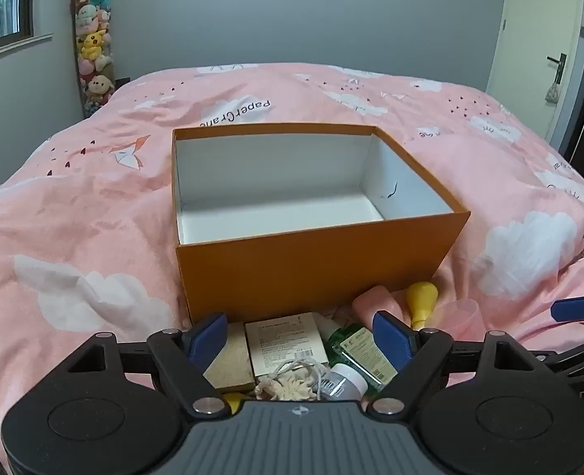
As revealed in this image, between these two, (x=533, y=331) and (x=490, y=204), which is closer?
(x=533, y=331)

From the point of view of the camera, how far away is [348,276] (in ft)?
0.938

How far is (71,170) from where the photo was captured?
1.344 feet

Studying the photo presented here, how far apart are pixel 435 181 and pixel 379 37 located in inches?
82.28

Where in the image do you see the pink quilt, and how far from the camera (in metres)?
(73, 216), 0.276 metres

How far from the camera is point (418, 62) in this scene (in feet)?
6.444

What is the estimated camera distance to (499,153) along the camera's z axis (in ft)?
1.310

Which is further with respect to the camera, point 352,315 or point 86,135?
point 86,135

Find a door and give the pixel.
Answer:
(544,52)

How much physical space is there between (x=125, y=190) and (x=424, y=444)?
17.34 inches

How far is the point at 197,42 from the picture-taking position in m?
1.690

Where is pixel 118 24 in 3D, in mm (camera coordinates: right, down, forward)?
(-1185, -1448, 1449)

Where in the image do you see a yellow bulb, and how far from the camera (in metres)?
(421, 298), 0.308 metres

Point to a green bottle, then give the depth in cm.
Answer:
[360,349], 26.8 cm

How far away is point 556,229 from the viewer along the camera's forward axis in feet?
0.880

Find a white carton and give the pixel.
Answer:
[284, 341]

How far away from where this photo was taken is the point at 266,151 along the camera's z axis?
0.398 metres

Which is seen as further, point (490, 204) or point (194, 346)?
point (490, 204)

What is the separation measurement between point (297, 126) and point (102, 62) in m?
1.941

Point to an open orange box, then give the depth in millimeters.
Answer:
(315, 263), 253 millimeters

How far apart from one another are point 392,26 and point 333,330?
90.84 inches

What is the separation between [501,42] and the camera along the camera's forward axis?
1748 millimetres

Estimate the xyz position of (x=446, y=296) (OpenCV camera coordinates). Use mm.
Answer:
(186, 70, 330)
